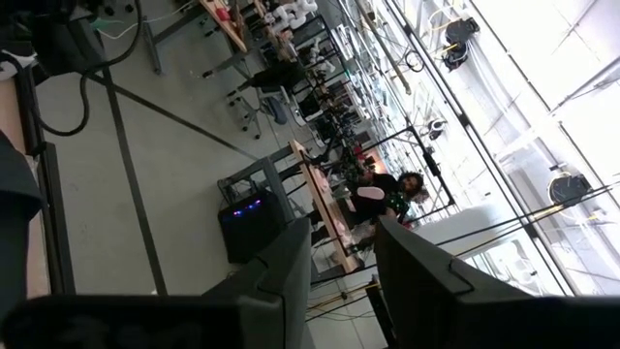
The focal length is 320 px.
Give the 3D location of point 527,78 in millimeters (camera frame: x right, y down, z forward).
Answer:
(2158, -979, 3096)

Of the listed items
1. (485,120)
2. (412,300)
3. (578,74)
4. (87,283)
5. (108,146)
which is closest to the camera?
(412,300)

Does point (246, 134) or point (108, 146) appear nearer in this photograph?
point (108, 146)

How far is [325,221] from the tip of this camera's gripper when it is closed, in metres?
2.46

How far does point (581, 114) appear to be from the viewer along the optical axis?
2.60 m

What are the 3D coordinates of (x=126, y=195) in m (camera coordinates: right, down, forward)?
(-1.075, 0.111, 1.811)

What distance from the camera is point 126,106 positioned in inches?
85.06

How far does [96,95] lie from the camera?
1.95m

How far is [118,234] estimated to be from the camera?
1638 mm

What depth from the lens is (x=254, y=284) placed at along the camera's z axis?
6.1cm

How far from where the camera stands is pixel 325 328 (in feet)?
10.18

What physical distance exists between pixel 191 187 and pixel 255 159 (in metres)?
1.53

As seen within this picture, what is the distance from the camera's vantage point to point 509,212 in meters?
3.31

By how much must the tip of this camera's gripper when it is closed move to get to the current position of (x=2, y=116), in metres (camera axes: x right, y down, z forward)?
(-0.499, -0.112, 0.383)

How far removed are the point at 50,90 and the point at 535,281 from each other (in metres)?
4.77

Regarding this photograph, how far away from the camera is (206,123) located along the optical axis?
10.370 feet

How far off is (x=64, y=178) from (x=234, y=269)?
1.35 metres

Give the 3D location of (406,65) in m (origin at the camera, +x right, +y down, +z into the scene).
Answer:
(1.328, -1.545, 4.359)

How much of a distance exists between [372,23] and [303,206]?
9.446 feet

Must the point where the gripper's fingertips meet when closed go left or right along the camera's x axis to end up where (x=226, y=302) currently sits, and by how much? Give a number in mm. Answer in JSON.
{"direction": "left", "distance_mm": 20}

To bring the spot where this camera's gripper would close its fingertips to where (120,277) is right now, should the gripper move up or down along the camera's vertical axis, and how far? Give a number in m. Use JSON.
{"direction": "down", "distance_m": 0.484}

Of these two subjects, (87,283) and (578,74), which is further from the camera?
(578,74)

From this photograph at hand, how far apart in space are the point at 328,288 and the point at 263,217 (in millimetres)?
876

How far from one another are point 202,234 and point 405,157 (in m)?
2.48

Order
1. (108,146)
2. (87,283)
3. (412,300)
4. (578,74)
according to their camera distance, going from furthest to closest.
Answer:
(578,74) → (108,146) → (87,283) → (412,300)

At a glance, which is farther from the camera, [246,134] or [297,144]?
[246,134]

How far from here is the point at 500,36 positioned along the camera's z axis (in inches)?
126.81
